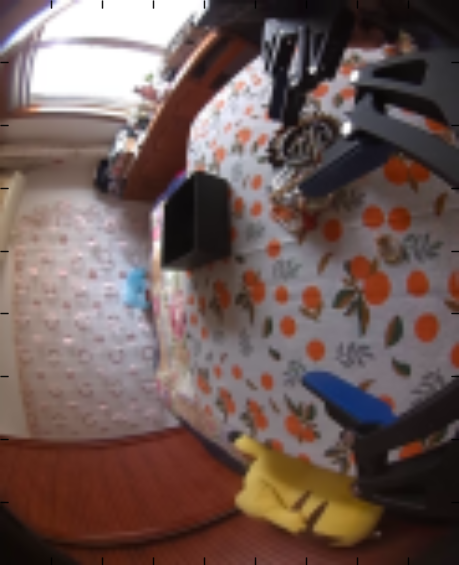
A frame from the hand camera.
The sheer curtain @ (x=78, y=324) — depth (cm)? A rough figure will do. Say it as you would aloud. one hundred fifty-four centimetres
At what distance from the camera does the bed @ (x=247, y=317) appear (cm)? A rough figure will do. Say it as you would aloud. twenty-seven centimetres
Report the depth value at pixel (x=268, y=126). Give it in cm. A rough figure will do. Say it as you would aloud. twenty-five centimetres
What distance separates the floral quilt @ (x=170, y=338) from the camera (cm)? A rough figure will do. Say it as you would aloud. one hundred twenty-two centimetres
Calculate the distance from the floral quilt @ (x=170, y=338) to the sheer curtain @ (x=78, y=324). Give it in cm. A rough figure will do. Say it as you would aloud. one hundred nine centimetres
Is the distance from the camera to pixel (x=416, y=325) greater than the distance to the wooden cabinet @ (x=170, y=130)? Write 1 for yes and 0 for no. 0
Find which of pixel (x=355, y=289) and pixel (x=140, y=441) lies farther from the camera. pixel (x=140, y=441)
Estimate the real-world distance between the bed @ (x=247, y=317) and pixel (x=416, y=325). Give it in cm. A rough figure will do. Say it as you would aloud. nineteen centimetres
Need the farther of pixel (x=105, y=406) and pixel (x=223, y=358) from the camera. pixel (x=105, y=406)
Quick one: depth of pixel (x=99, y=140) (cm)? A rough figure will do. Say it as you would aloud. one hundred forty-seven centimetres
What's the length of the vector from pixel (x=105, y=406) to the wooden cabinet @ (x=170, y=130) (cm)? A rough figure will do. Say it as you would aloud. two hundred forty-three centimetres
